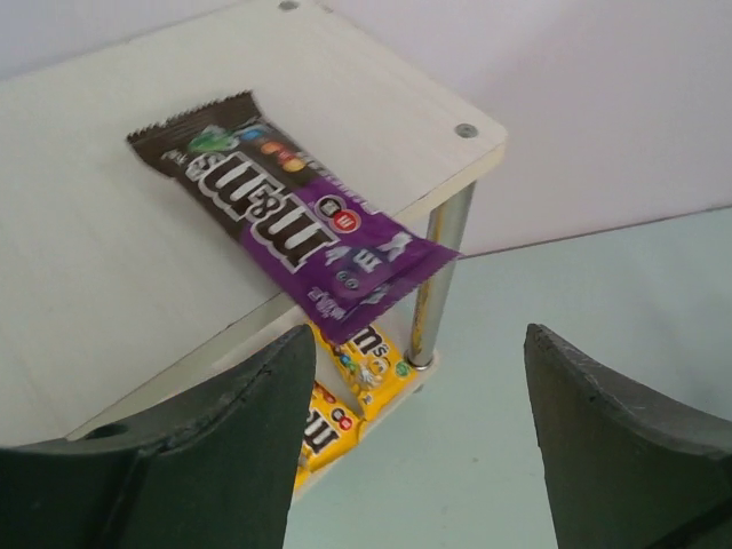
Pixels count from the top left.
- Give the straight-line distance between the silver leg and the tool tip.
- 17.4cm.
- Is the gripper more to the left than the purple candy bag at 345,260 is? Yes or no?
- No.
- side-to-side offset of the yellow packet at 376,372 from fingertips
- 4.2cm left.
